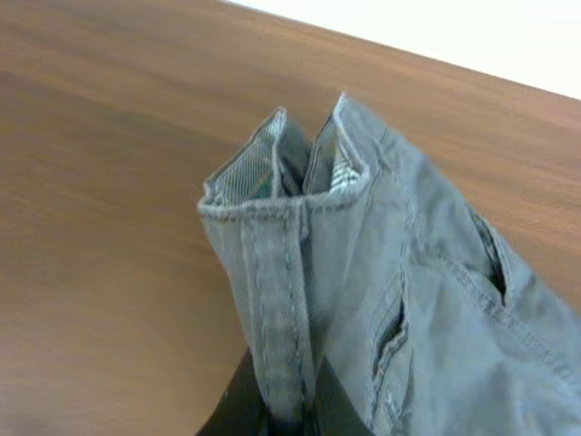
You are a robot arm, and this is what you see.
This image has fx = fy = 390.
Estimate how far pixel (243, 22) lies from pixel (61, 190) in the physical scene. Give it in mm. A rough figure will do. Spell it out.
Two hundred twenty-six millimetres.

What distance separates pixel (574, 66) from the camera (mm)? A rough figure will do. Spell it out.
Three hundred twenty-eight millimetres.

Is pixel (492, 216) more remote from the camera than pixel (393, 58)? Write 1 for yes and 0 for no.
0

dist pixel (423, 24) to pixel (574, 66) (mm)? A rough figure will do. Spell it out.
One hundred twenty-nine millimetres.

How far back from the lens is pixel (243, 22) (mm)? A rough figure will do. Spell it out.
Three hundred seventy-five millimetres.

